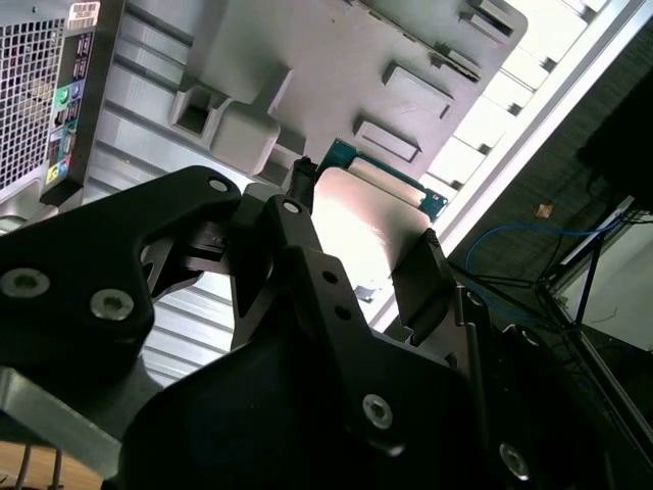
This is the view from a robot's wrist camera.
From the lens, the point at (x=84, y=151) is about 13.5 inches away.
The estimated depth of the point at (x=546, y=265) from the camera is 55.3 inches.
The camera depth at the point at (x=423, y=236) is 6.3 inches.
